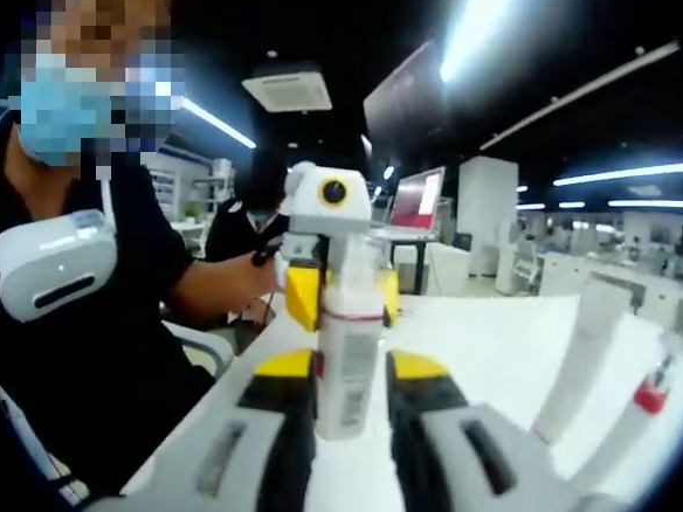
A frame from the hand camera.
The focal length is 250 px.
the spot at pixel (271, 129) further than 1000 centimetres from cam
Nope.

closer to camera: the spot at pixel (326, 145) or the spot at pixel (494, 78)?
The spot at pixel (494, 78).

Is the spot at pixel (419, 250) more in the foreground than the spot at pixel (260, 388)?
Nope.

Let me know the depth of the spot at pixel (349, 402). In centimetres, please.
12 centimetres.

